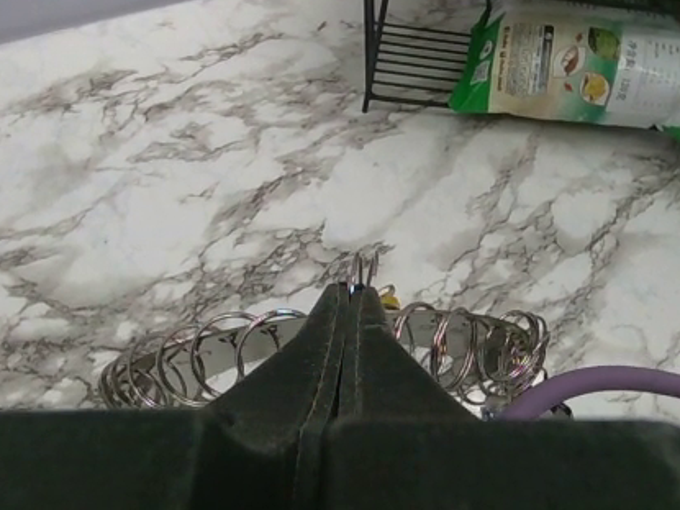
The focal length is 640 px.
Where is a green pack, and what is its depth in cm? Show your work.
Position in the image: (595, 64)
Edge pixels: (602, 124), (621, 14)
Apparent span = √((621 - 602)² + (124 - 14)²) = 112 px
True span ≈ 9.1 cm
Depth = focal length × true span / apparent span = 640 × 9.1 / 112 = 52.0 cm
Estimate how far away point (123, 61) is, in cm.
56.9
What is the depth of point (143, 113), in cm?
53.8
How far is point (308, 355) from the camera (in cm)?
10.0
